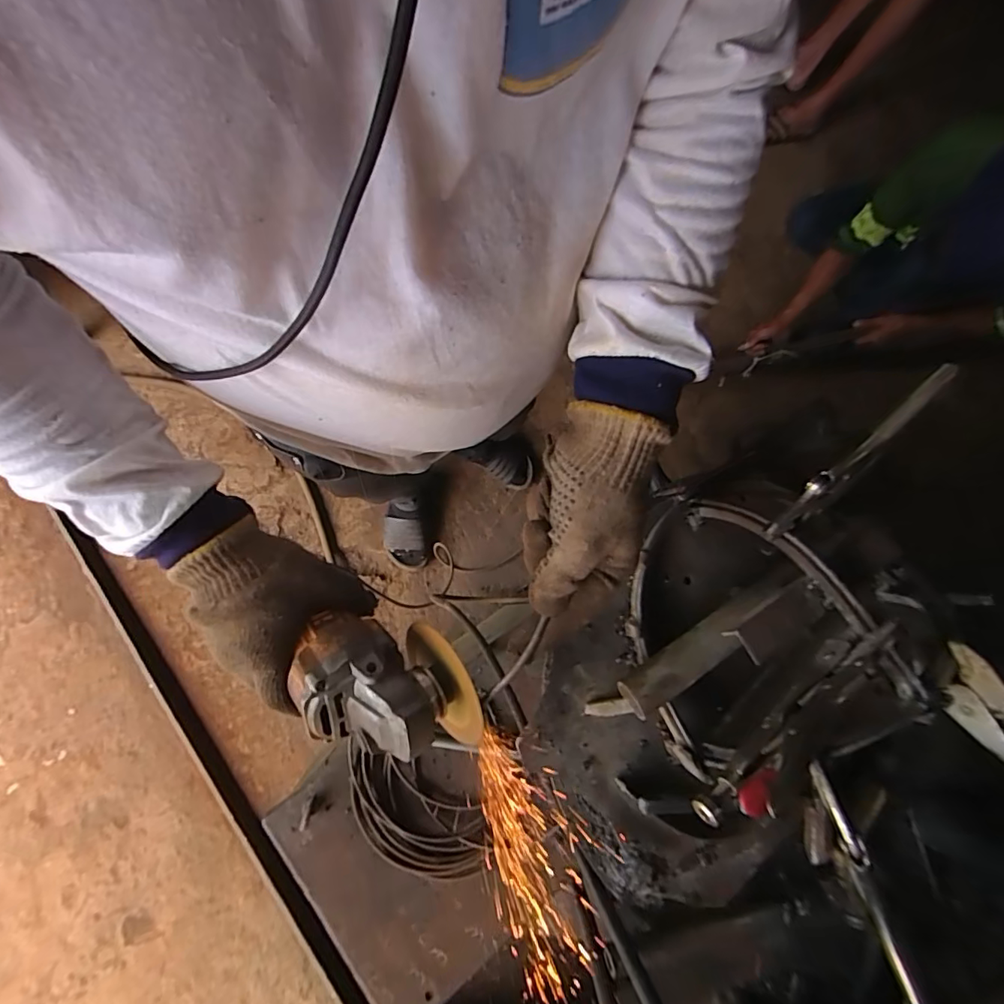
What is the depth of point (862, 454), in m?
0.338
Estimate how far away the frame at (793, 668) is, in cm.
38.0
